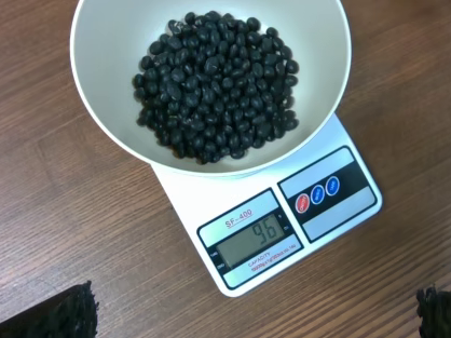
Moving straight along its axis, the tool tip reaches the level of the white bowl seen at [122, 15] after 7.7 in.
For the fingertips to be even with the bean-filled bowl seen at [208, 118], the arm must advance 7.0 in.
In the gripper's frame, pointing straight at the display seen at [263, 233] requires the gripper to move down.
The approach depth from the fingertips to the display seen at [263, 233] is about 6.4 in.
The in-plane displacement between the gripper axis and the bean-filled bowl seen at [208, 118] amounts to 1.6 in to the left and 0.1 in up.
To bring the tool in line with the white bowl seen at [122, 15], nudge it left.
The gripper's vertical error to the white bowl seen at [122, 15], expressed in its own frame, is 2.7 in up.
